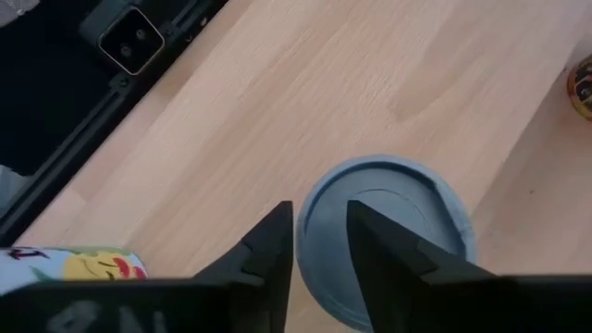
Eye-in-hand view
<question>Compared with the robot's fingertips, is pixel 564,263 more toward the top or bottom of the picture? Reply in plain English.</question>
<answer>Pixel 564,263 is nearer the bottom of the picture than the robot's fingertips.</answer>
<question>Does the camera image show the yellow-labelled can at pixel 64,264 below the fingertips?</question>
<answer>Yes.</answer>
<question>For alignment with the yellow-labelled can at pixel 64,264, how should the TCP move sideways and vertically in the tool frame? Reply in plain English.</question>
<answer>Depth aside, aligning with the yellow-labelled can at pixel 64,264 needs a move of 11.4 cm to the left and 3.2 cm down.</answer>
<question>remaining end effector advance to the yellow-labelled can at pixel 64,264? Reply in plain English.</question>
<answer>The yellow-labelled can at pixel 64,264 lies ahead of the gripper tips, along the gripper axis, by 1.3 cm.</answer>
